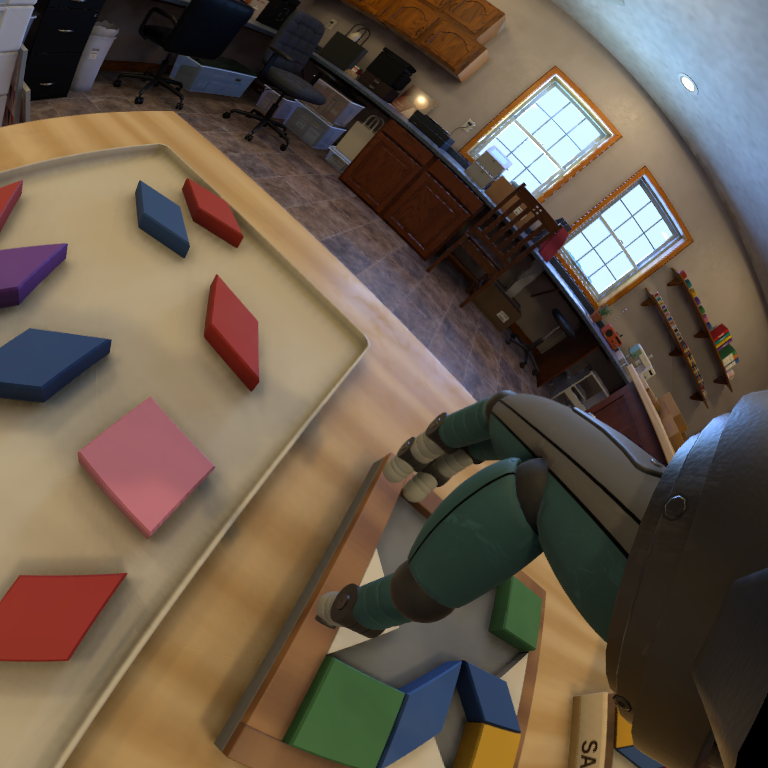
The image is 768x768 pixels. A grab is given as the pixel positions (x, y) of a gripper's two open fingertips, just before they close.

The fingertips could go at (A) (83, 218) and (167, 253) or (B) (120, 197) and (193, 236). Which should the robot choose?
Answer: B

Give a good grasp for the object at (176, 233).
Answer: [[117, 217], [197, 234]]

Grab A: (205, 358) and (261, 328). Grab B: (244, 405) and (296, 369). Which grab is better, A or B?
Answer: A

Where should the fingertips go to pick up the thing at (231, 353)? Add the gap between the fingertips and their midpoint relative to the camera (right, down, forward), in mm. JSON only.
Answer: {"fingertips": [[186, 357], [258, 310]], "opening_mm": 81, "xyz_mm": [-110, -37, 238]}

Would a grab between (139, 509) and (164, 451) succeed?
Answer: No

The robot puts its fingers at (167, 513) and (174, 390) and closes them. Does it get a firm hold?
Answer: No

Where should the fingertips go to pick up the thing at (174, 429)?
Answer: [[100, 416], [195, 521]]

